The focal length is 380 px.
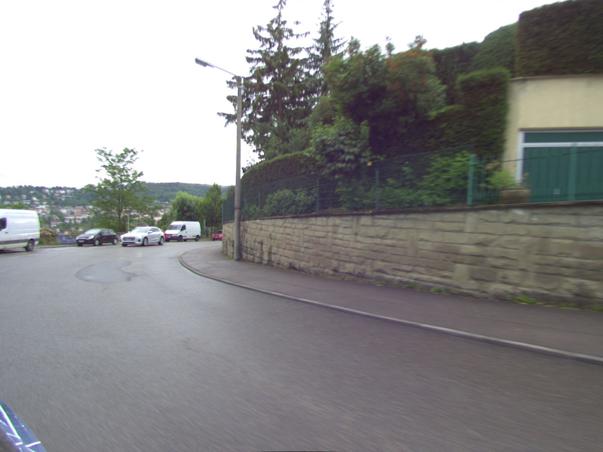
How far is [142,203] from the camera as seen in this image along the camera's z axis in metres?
45.4

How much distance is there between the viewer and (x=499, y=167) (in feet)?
26.7

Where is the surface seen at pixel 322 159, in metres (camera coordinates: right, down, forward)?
(0.69, -2.14, 12.36)

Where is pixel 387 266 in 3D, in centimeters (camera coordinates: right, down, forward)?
(212, 97, 929)

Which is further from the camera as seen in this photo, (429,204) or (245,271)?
(245,271)

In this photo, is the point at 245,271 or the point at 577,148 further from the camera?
the point at 245,271

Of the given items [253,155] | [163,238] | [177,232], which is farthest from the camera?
[177,232]

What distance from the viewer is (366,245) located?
386 inches

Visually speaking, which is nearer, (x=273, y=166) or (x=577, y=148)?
(x=577, y=148)

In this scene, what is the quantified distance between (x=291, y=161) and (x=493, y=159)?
25.6 ft

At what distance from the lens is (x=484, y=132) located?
832 centimetres

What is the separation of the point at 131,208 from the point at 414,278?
4319 centimetres

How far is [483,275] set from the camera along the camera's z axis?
755 cm

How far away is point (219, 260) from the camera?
53.1ft

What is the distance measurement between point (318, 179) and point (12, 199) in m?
49.7

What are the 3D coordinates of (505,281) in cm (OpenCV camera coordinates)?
(394, 105, 726)

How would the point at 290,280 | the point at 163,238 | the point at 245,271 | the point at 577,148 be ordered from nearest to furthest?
the point at 577,148 → the point at 290,280 → the point at 245,271 → the point at 163,238

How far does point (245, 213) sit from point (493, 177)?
38.7 feet

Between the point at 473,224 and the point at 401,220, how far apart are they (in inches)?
68.4

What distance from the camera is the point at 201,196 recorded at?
196 feet

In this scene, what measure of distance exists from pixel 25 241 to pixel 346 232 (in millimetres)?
23010

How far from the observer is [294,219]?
41.5ft

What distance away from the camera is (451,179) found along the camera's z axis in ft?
28.3
